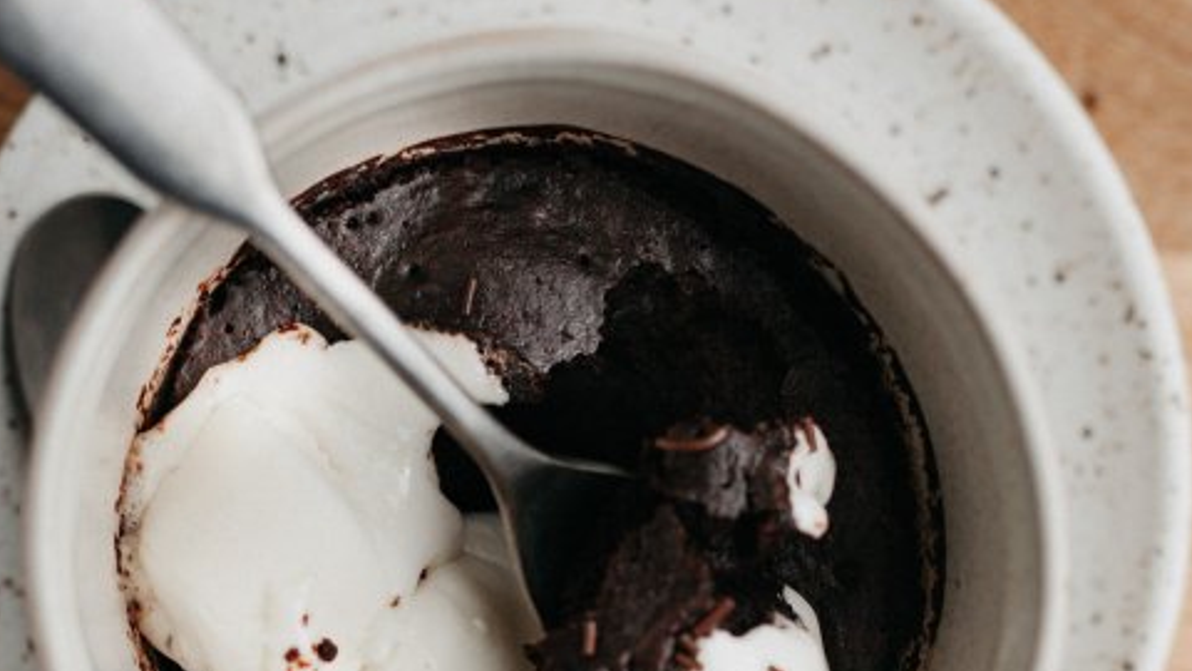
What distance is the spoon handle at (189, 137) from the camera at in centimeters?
approximately 21.1 cm

